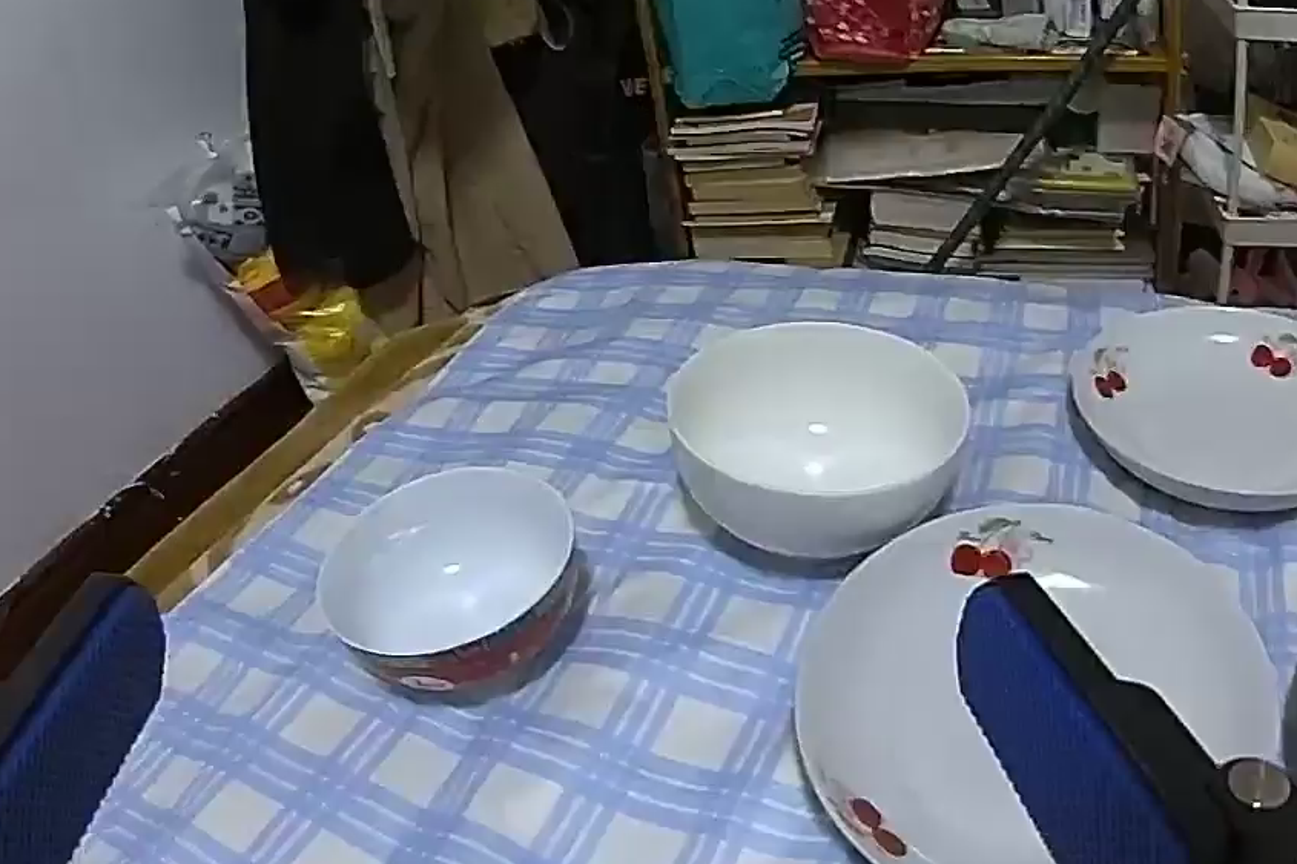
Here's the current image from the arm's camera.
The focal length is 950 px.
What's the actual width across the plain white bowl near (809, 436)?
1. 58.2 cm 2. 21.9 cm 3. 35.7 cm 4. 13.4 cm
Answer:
4
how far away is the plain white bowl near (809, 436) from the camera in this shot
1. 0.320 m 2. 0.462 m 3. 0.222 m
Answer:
2
